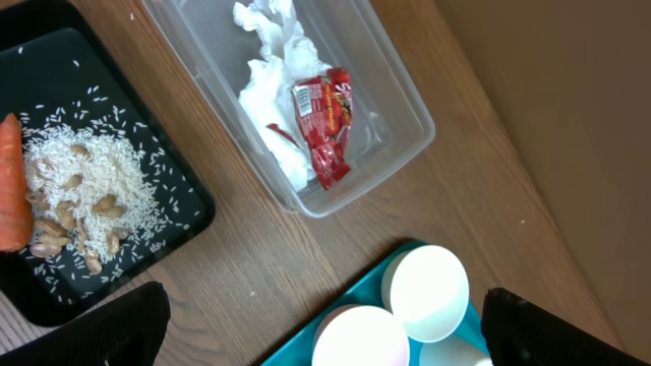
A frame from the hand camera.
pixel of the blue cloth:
not in frame
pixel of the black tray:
x=193, y=207
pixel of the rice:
x=102, y=188
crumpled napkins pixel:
x=275, y=82
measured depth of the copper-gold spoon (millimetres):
no copper-gold spoon in view
